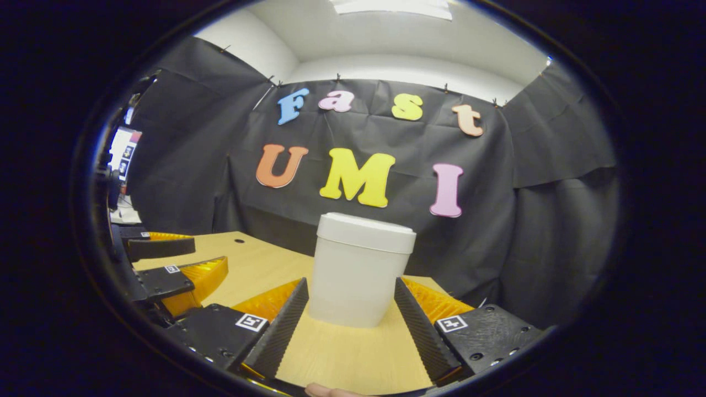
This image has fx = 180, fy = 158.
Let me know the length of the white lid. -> 18.1 cm
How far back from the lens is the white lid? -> 30.8 cm
